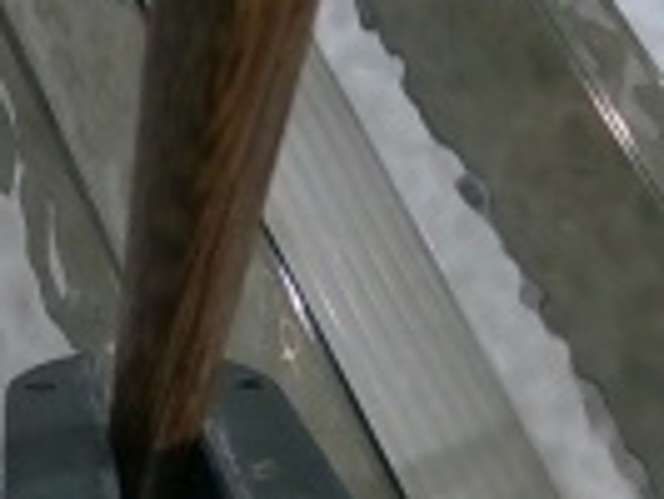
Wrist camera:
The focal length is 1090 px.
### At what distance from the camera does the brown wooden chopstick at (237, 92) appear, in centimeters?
6.8

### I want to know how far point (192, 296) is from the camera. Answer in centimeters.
8.0

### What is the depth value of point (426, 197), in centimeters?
38.3

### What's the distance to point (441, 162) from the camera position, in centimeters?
37.8

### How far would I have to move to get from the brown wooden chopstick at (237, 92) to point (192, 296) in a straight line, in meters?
0.018

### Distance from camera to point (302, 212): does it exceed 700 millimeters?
Nope

